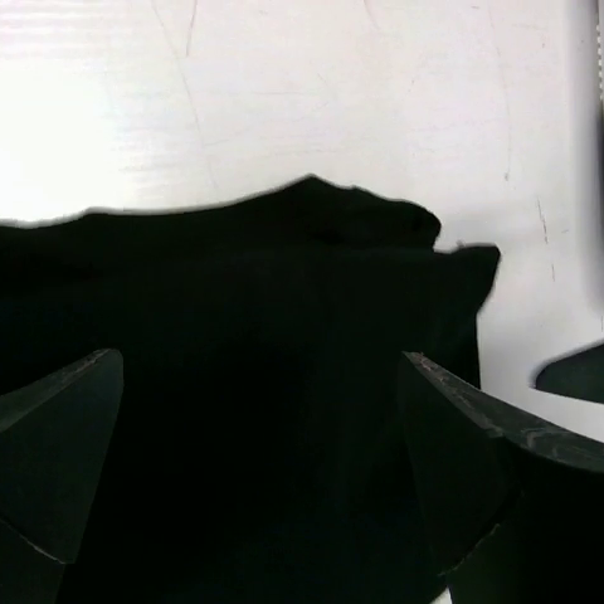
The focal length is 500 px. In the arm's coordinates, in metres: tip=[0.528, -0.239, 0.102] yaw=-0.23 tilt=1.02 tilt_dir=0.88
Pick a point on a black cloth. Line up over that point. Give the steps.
Black cloth: at (261, 317)
Where the gripper would land: (168, 345)
Gap right in the picture ≈ 0.044 m
Gap up in the picture ≈ 0.010 m
Picture right, in the arm's axes = (cos(yaw), sin(yaw)) = (cos(-0.23), sin(-0.23)) = (0.974, -0.228)
Picture up, in the arm's axes = (-sin(yaw), cos(yaw)) = (0.228, 0.974)
Move = gap right * picture right + gap up * picture up = 0.044 * (0.974, -0.228) + 0.010 * (0.228, 0.974) = (0.045, 0.000) m
Goal = tip + move = (0.528, -0.239) + (0.045, 0.000) = (0.573, -0.239) m
Length of the move = sqrt(0.045^2 + 0.000^2) = 0.045 m
Already lined up (within 0.02 m)? 0.045 >= 0.02, so no
